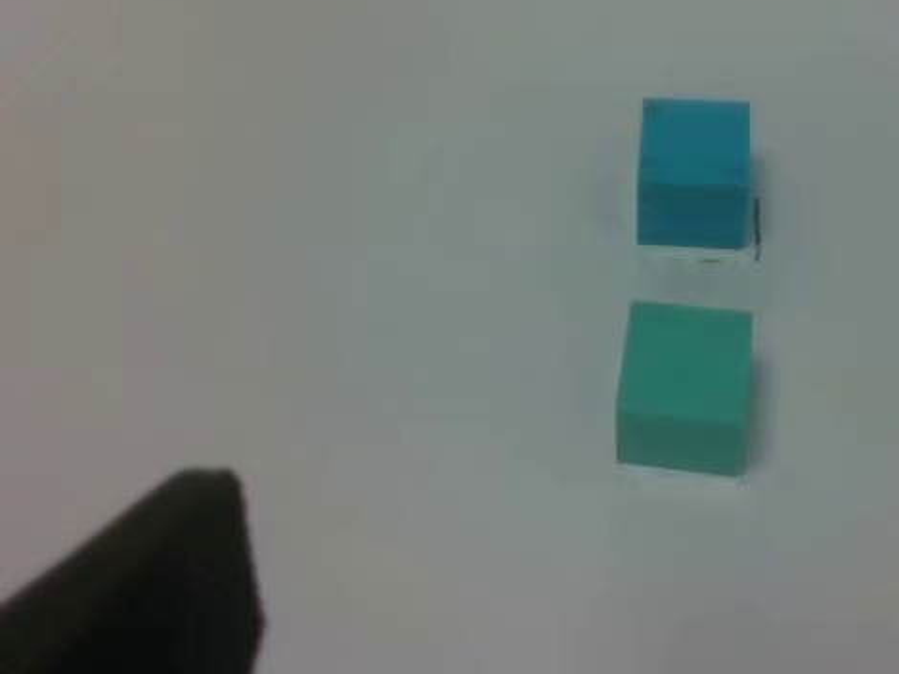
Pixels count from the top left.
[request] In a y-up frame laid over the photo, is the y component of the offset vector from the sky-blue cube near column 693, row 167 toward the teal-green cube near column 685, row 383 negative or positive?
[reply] Negative.
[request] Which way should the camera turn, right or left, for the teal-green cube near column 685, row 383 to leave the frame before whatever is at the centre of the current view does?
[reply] Left.
